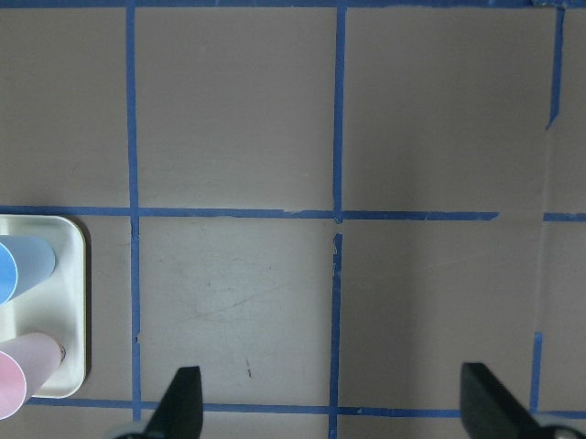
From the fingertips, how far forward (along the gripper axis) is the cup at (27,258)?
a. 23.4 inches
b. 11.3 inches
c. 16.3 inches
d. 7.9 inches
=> b.
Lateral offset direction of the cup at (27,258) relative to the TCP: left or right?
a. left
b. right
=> a.
